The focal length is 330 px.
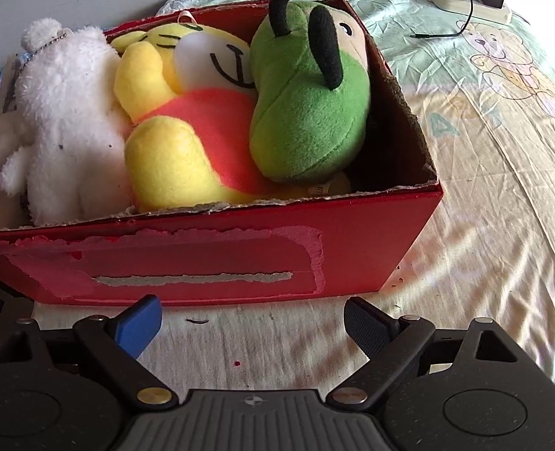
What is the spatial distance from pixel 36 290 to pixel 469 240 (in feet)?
1.147

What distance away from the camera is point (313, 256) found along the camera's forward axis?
0.165 metres

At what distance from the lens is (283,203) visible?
0.125 metres

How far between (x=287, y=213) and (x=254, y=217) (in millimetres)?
13

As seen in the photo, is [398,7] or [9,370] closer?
[9,370]

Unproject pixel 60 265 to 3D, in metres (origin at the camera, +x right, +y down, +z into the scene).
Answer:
(-0.122, 0.023, 0.158)

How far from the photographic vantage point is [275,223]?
13.2 centimetres

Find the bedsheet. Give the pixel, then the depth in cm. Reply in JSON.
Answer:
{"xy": [520, 196], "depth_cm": 26.5}

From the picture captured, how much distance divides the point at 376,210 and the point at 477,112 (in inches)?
11.77

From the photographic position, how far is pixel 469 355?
6.8cm

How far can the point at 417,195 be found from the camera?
0.412 feet

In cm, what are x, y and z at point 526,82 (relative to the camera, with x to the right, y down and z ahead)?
(37.1, -20.5, 35.3)

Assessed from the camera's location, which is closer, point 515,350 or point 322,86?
point 515,350

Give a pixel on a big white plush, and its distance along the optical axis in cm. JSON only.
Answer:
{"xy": [69, 116], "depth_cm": 14.2}

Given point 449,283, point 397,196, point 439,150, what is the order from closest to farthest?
point 397,196 → point 449,283 → point 439,150

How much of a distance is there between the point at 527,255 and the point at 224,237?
26.7cm

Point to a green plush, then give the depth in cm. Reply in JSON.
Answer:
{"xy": [310, 107], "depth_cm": 13.4}

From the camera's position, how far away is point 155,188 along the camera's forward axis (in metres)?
0.122

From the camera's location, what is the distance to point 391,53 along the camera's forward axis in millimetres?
378

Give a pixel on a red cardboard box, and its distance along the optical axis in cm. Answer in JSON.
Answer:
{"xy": [363, 250], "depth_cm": 16.4}

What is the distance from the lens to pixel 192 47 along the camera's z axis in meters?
0.170
